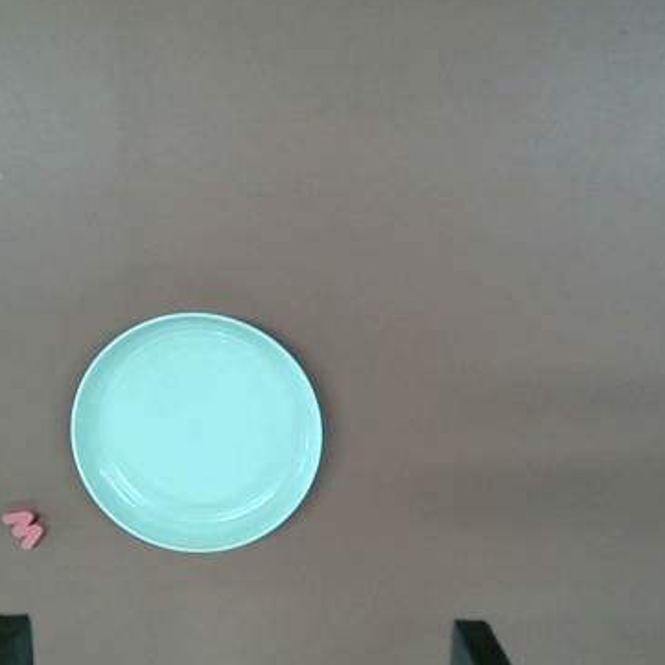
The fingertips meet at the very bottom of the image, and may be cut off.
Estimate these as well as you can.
Determine the left-right offset of the blue plate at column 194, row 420 from the fingertips. -> Left 7 cm.
How far forward, along the gripper's axis, is the blue plate from the tips of the jaws? -> 42 cm.
